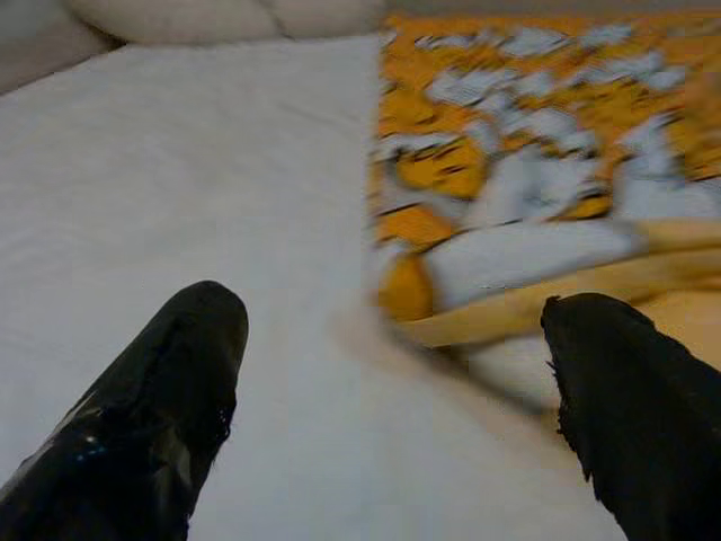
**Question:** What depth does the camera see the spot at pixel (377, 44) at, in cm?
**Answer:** 98.4 centimetres

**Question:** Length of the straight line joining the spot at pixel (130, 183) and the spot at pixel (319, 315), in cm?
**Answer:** 38.4 centimetres

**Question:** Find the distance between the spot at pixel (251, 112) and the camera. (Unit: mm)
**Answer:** 762 millimetres

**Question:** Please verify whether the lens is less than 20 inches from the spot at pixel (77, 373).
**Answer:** yes

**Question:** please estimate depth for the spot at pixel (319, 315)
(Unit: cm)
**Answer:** 36.8 centimetres

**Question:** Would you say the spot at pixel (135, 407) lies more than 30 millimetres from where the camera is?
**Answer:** yes

